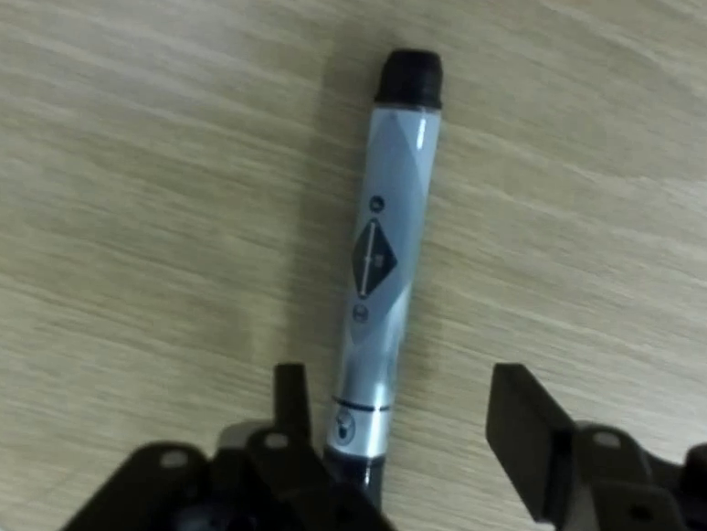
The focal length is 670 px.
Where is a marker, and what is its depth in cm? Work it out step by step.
Position in the image: (406, 112)
Opposite edges: (350, 270), (413, 280)
Size in the image = sqrt((413 - 350)^2 + (280 - 270)^2) = 64 px
Actual size ≈ 1.5 cm
Distance = focal length * actual size / size in the image = 670 * 1.5 / 64 = 15.7 cm
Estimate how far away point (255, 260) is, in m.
0.170
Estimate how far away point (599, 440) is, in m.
0.125
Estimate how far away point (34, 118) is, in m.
0.157
